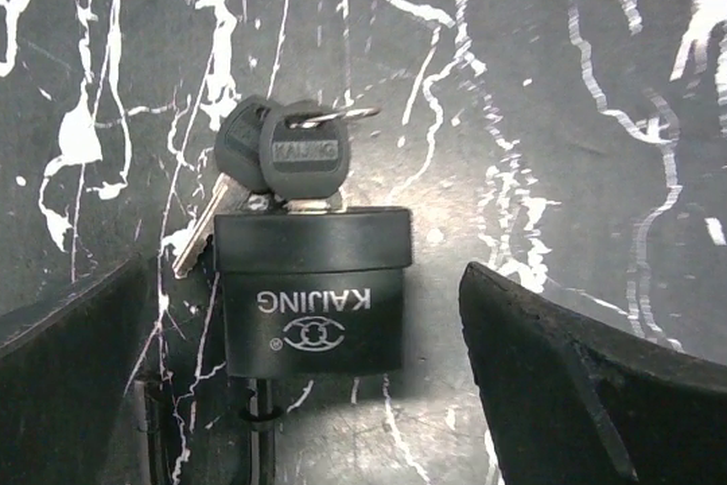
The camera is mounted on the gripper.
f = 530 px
Would a 0.095 m gap between the fingers be too small for the padlock?
A. No
B. Yes
Answer: A
Please state how far the black-headed key at pixel (303, 159) has to travel left/right, up/down and forward/back, in directions relative to the camera, to get to the padlock at pixel (311, 283).
A. right by 0.002 m, down by 0.035 m, back by 0.006 m
B. right by 0.002 m, up by 0.035 m, back by 0.006 m
Answer: A
